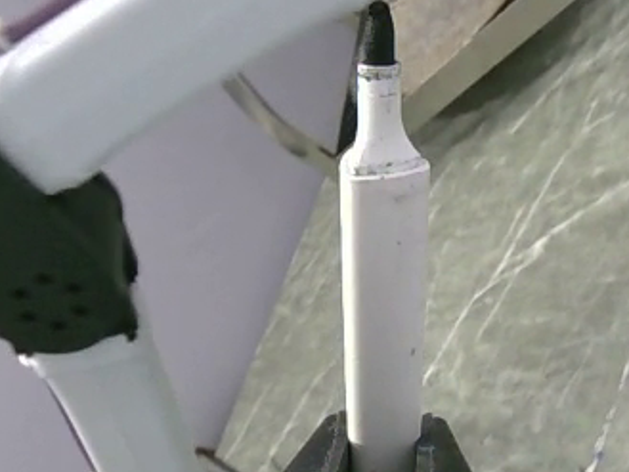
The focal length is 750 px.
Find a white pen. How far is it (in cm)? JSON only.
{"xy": [383, 171], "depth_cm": 10.2}
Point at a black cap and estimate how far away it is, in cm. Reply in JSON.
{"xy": [379, 21], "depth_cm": 9.7}
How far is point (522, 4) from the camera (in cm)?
55.8
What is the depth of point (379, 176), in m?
0.102
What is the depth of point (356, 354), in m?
0.117
